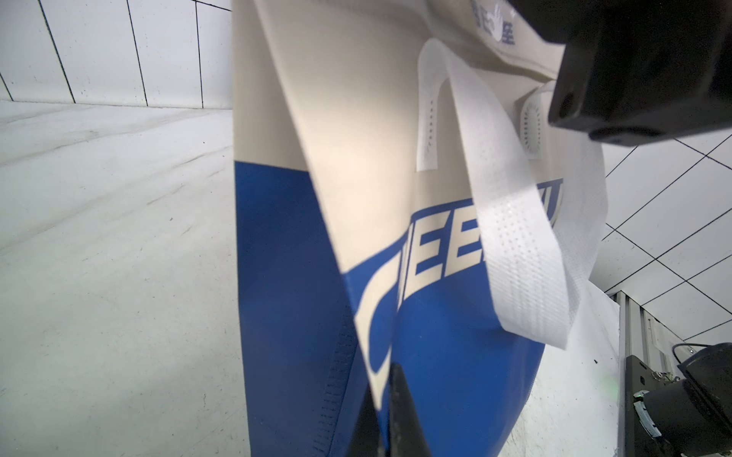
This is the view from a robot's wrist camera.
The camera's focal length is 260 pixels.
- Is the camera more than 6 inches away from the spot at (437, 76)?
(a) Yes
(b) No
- (b) No
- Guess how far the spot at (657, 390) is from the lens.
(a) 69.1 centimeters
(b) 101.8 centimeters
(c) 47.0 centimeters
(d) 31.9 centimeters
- (d) 31.9 centimeters
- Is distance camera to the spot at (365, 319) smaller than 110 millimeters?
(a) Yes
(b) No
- (a) Yes
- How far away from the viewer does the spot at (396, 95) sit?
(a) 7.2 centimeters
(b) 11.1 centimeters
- (a) 7.2 centimeters
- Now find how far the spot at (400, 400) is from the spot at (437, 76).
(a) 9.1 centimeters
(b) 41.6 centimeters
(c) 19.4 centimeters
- (a) 9.1 centimeters
